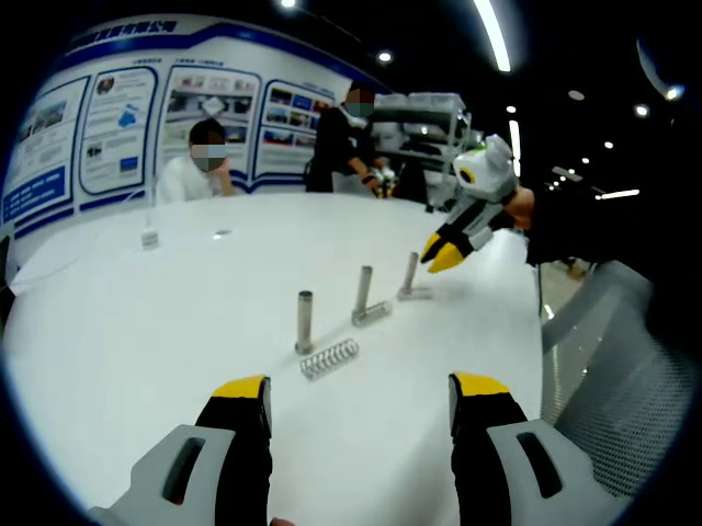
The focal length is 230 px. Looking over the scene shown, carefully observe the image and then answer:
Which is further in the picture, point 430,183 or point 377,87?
point 377,87

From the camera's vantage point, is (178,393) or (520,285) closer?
(178,393)

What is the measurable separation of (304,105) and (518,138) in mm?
3265

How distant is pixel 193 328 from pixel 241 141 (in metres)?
2.205

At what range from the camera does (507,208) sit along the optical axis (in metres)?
0.246

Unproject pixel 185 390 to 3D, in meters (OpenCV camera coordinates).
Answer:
(-0.127, 0.091, 0.122)

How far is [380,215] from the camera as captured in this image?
2.908 ft

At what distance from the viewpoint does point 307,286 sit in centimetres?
29.9

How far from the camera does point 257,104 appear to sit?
65.36 inches

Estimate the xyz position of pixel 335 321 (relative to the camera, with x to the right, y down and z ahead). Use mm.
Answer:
(-21, 55, 239)

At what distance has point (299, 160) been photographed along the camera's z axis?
7.648 ft

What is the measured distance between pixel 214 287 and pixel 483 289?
424 mm

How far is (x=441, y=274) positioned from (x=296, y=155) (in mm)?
2385

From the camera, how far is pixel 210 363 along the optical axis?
15.3 cm

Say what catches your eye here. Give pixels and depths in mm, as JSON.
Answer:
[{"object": "person", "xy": [204, 164], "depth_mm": 932}]

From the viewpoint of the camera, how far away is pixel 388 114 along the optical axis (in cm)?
245.9

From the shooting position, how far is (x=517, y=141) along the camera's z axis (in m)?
2.664

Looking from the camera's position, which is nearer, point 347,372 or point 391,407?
point 391,407
